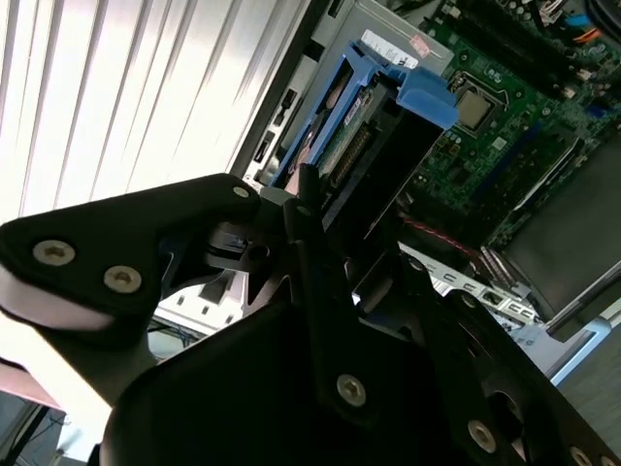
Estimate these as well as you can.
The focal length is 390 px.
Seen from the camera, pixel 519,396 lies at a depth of 96 mm.
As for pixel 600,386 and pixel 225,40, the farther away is pixel 600,386.
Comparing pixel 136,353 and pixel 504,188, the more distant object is pixel 504,188.
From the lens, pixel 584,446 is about 83 mm away.
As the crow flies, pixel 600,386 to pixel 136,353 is 2541 mm.
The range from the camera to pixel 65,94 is 430 mm.
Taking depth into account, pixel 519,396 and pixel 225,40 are 413 mm apart.
